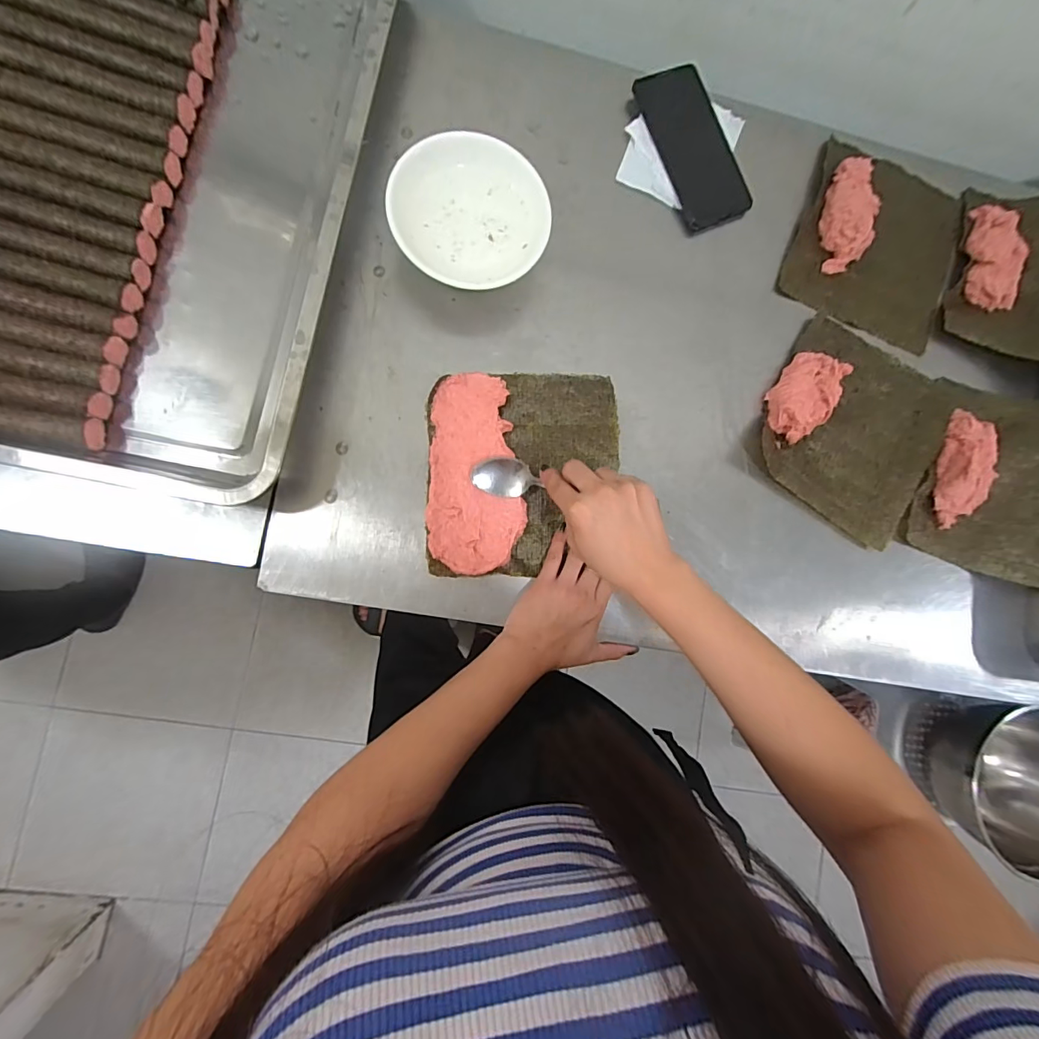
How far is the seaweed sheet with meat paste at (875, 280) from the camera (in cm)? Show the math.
Opposite edges: (901, 167), (844, 323)
True span across the line of sight ~ 18.3 cm
Span in the image = sqrt((901 - 844)**2 + (323 - 167)**2) = 166 px
Focal length ~ 470 px
Depth = focal length * true span / span in the image = 470 * 18.3 / 166 = 51.8 cm
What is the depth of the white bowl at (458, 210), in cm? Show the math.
Opposite edges: (385, 210), (552, 210)
True span across the line of sight ~ 15.9 cm
Span in the image = 552 - 385 = 167 px
Depth = focal length * true span / span in the image = 470 * 15.9 / 167 = 44.7 cm
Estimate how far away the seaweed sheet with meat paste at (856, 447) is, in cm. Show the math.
Opposite edges: (888, 354), (811, 510)
True span across the line of sight ~ 18.3 cm
Span in the image = sqrt((888 - 811)**2 + (510 - 354)**2) = 174 px
Depth = focal length * true span / span in the image = 470 * 18.3 / 174 = 49.4 cm
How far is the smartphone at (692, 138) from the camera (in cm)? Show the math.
Opposite edges: (660, 71), (723, 224)
True span across the line of sight ~ 17.8 cm
Span in the image = sqrt((723 - 660)**2 + (224 - 71)**2) = 165 px
Depth = focal length * true span / span in the image = 470 * 17.8 / 165 = 50.7 cm
